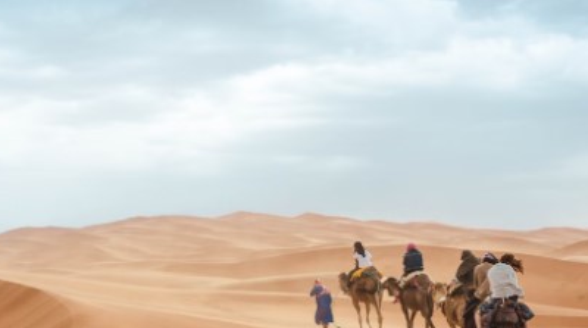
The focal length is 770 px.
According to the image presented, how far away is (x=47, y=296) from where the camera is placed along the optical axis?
15751mm

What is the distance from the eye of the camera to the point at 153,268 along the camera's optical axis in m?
48.2

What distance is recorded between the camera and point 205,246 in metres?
73.4

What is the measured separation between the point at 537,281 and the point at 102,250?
132ft

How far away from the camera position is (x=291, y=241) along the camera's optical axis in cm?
7896

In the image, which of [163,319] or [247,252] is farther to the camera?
[247,252]

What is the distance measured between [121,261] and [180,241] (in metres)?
17.1

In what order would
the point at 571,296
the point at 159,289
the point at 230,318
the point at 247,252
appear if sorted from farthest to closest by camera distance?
the point at 247,252, the point at 571,296, the point at 159,289, the point at 230,318

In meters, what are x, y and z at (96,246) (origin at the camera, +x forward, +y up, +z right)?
(69.93, -7.63, -18.26)

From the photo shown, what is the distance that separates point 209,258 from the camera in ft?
198

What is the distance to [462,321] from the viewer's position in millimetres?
13303

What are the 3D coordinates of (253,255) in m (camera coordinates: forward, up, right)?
(59.13, -7.12, -3.15)

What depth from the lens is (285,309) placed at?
28.7 meters

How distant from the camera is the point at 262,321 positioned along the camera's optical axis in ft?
76.7

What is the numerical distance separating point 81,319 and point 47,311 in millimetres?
1906

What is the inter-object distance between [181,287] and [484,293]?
26.2m

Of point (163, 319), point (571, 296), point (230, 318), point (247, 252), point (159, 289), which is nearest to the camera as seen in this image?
point (163, 319)

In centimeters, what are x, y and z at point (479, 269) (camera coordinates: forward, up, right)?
(1194, -166, 290)

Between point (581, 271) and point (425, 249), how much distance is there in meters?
9.12

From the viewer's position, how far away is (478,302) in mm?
12453

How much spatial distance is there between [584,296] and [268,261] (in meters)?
19.9

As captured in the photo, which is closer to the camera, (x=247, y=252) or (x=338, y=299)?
(x=338, y=299)
